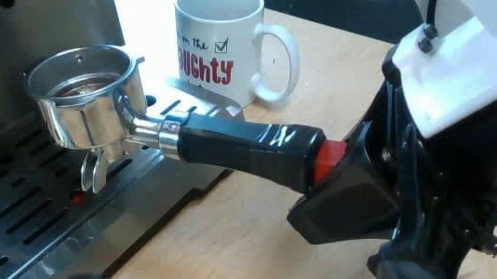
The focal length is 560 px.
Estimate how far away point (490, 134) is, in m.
0.195
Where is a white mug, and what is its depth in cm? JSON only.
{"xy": [221, 28], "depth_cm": 48.3}
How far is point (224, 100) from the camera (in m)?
0.461
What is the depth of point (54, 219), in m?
0.358
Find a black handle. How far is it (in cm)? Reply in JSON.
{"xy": [276, 152], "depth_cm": 25.8}
